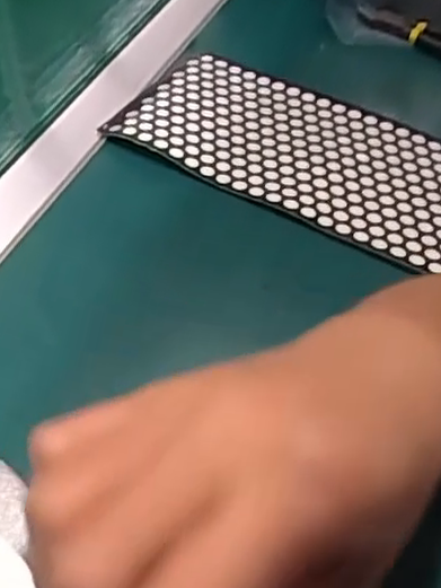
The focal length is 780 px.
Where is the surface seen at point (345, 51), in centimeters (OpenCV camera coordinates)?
(10.4, -20.0, 68.7)

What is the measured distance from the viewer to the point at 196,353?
0.46 meters

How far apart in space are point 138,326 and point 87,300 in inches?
1.33

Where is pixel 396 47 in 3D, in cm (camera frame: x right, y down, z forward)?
(14.6, -20.3, 68.9)

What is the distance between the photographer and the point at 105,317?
458 mm

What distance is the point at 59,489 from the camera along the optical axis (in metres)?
0.15

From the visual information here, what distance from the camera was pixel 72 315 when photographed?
45.3 centimetres

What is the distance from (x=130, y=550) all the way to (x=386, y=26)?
25.04 inches

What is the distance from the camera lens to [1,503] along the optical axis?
31.7 centimetres

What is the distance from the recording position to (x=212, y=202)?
52.3 centimetres

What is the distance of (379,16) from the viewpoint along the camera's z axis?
0.70 metres

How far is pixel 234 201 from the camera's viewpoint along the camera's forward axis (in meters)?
0.53

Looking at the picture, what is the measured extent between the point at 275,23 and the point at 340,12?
56mm

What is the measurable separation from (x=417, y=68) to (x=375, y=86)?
37 millimetres

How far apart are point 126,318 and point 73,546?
0.33 meters

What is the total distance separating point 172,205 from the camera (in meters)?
0.52

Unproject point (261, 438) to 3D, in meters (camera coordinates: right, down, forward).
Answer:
(0.008, 0.028, 0.149)

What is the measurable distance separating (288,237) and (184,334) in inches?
3.85
